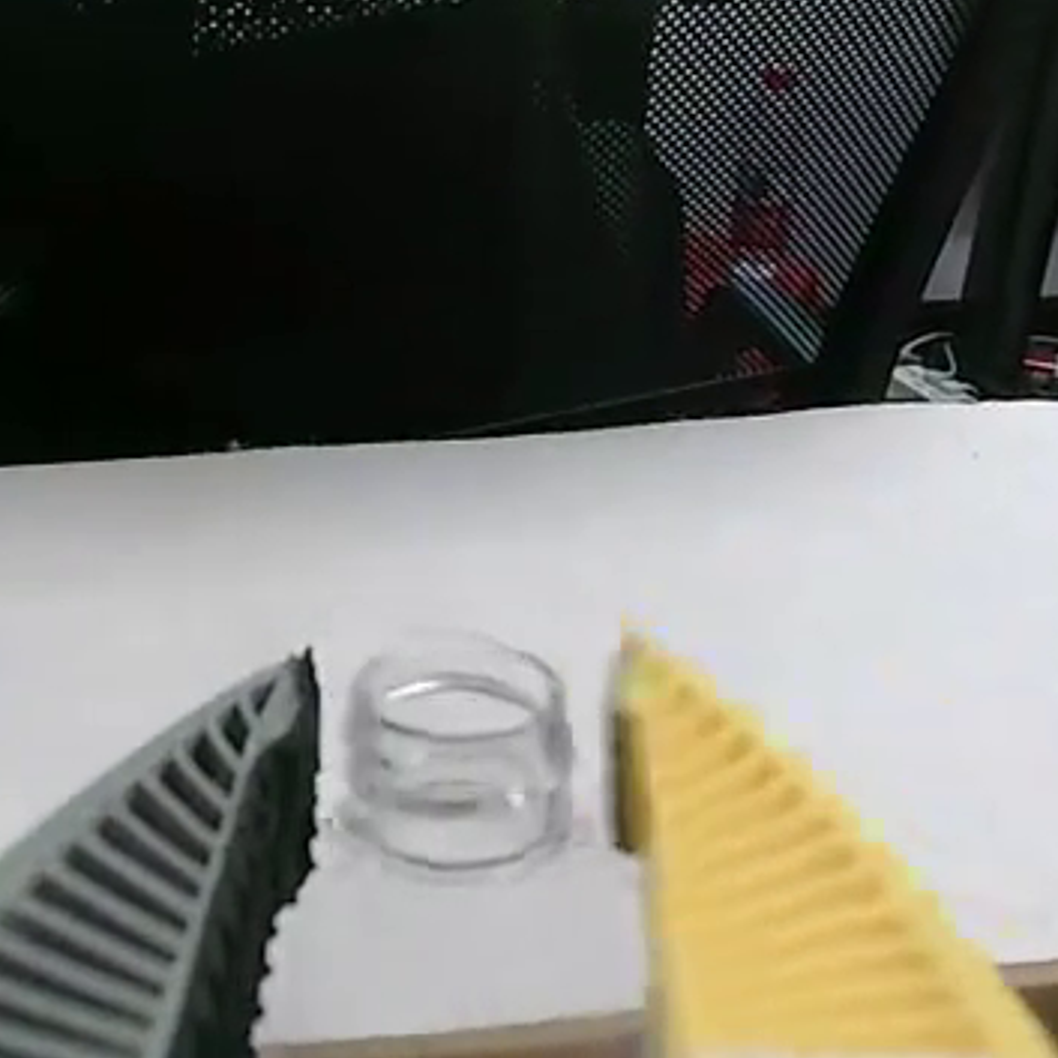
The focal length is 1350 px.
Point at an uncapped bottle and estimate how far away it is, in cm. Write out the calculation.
Location: (460, 774)
Endpoints: (346, 755), (570, 755)
Span in pixels = 570 - 346 = 224 px
True span ≈ 5.1 cm
Distance from the camera = focal length · true span / span in pixels = 1350 · 5.1 / 224 = 30.7 cm
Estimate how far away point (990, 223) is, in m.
2.043
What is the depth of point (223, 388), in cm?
56.2
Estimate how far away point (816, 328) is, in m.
0.593
